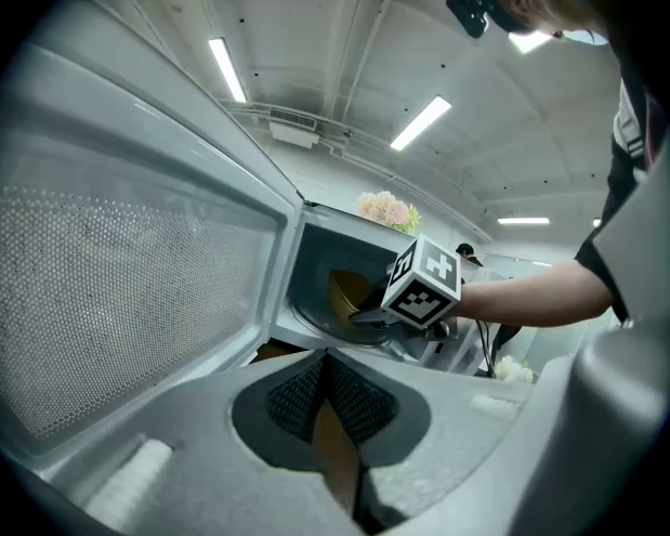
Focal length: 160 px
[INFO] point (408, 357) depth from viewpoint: 0.28 m
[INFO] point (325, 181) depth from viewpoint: 3.23 m
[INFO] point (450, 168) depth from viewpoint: 3.02 m
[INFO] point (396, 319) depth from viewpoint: 0.20 m
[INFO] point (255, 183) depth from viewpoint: 0.11 m
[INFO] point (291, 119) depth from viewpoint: 2.26 m
